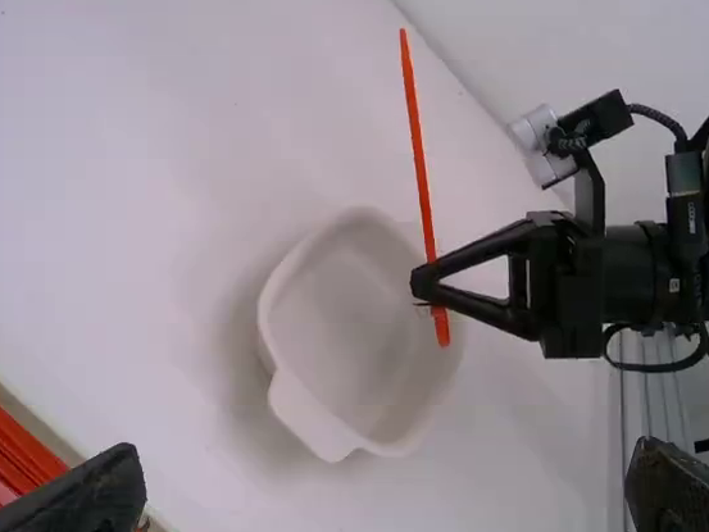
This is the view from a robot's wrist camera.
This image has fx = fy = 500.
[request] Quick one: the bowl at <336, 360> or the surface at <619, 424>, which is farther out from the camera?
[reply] the surface at <619, 424>
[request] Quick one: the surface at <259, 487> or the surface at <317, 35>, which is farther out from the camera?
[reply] the surface at <317, 35>
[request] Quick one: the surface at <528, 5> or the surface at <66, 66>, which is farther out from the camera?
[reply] the surface at <528, 5>
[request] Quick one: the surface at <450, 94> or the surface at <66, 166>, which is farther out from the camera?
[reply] the surface at <450, 94>
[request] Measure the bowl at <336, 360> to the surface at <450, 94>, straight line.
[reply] 576 mm
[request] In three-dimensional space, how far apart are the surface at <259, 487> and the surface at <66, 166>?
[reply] 223 mm
